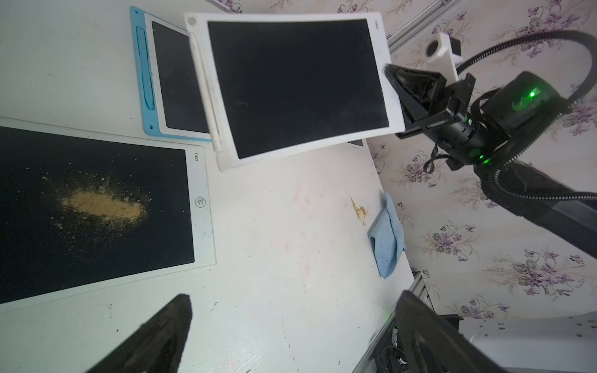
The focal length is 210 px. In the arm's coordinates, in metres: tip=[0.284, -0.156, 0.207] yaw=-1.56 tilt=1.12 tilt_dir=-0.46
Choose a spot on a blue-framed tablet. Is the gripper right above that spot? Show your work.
Blue-framed tablet: pixel (142, 74)
Spot straight below the gripper: (170, 299)
Error right in the picture ~ -0.094 m
Error up in the picture ~ 0.249 m
Picture right, in the arm's axes = (cos(yaw), sin(yaw)) = (cos(-1.56), sin(-1.56)) = (0.011, -1.000)
Picture up, in the arm's axes = (-sin(yaw), cos(yaw)) = (1.000, 0.011)
Move = error right * picture right + error up * picture up = -0.094 * (0.011, -1.000) + 0.249 * (1.000, 0.011) = (0.248, 0.097) m
Target = tip + move = (0.284, -0.156) + (0.248, 0.097) = (0.532, -0.059) m
Distance to move = sqrt(0.248**2 + 0.097**2) = 0.266 m
Lined up (within 0.02 m)? 0.266 >= 0.02, so no
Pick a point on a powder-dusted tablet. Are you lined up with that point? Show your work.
Powder-dusted tablet: pixel (97, 255)
Spot straight below the gripper: (170, 299)
Error right in the picture ~ -0.072 m
Error up in the picture ~ 0.036 m
Picture right, in the arm's axes = (cos(yaw), sin(yaw)) = (cos(-1.56), sin(-1.56)) = (0.011, -1.000)
Picture up, in the arm's axes = (-sin(yaw), cos(yaw)) = (1.000, 0.011)
Move = error right * picture right + error up * picture up = -0.072 * (0.011, -1.000) + 0.036 * (1.000, 0.011) = (0.035, 0.072) m
Target = tip + move = (0.284, -0.156) + (0.035, 0.072) = (0.319, -0.084) m
Distance to move = sqrt(0.035**2 + 0.072**2) = 0.080 m
Lined up (within 0.02 m)? 0.080 >= 0.02, so no
